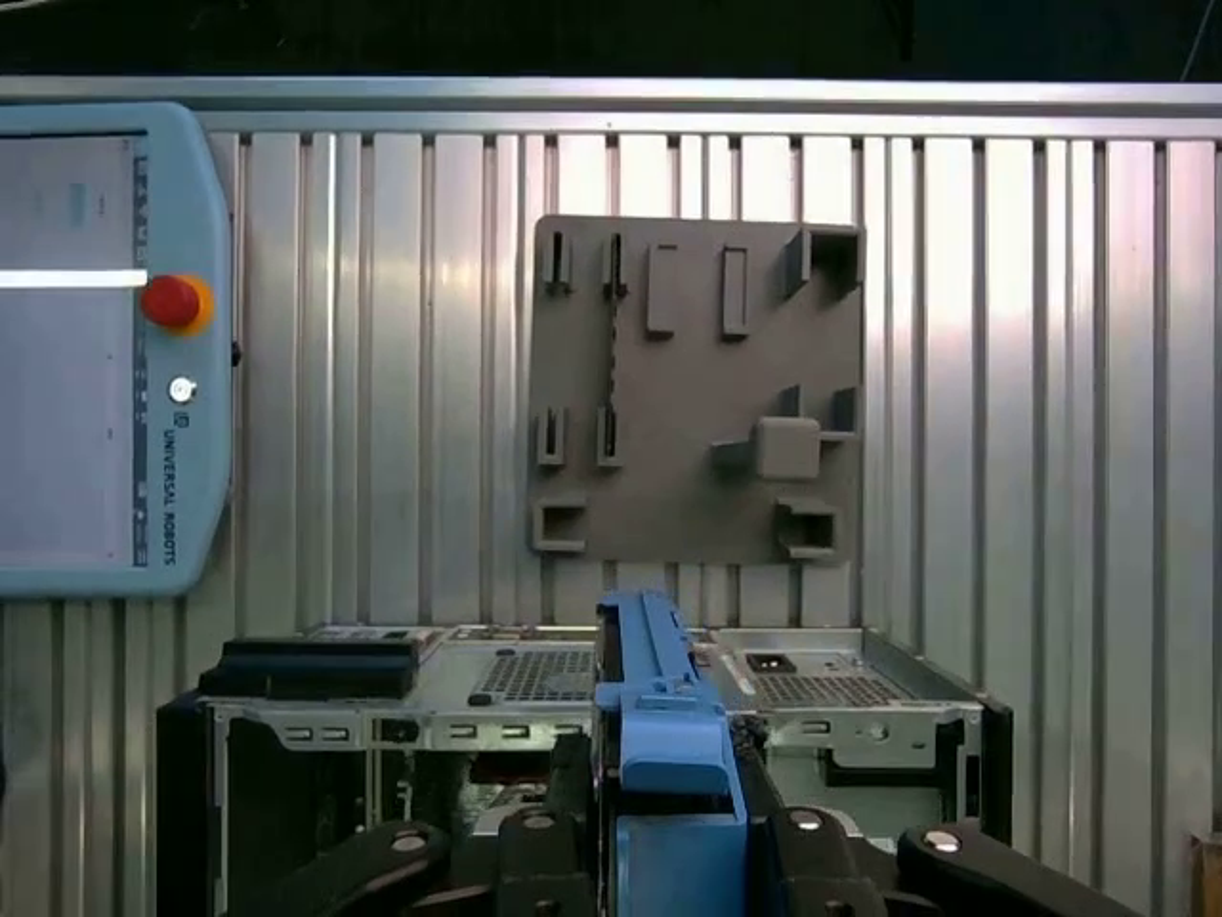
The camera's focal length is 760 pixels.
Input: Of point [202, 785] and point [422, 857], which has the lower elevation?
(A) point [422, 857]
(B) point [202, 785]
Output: (B)
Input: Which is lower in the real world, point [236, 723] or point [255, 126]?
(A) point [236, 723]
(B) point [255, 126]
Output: (B)
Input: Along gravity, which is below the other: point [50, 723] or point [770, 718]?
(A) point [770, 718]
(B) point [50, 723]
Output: (B)
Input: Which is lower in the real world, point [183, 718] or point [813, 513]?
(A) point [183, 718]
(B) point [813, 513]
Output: (B)
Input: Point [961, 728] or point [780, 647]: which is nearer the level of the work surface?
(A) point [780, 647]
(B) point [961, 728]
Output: (A)
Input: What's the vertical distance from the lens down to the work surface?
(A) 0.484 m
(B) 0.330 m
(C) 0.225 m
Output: (A)
